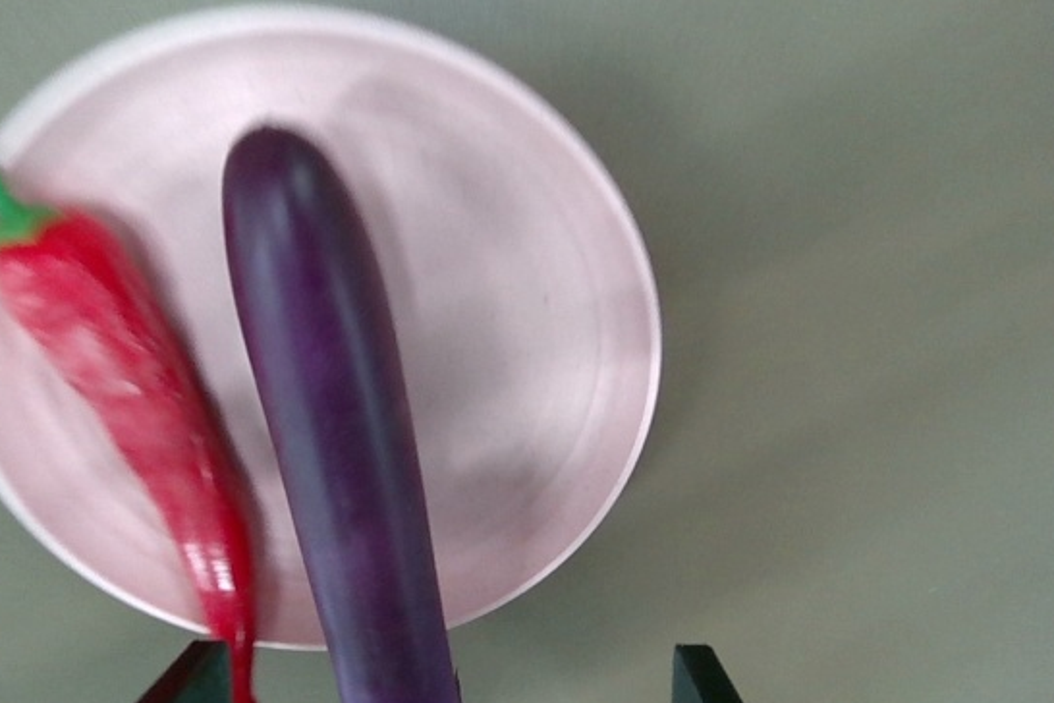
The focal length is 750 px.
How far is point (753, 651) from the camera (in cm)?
32.0
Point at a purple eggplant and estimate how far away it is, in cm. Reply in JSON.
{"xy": [305, 273], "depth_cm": 15.8}
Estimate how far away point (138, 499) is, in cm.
23.5
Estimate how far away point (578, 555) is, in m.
0.286
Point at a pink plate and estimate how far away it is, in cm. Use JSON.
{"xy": [506, 242], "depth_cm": 22.2}
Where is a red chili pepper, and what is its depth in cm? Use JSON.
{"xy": [64, 273], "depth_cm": 18.3}
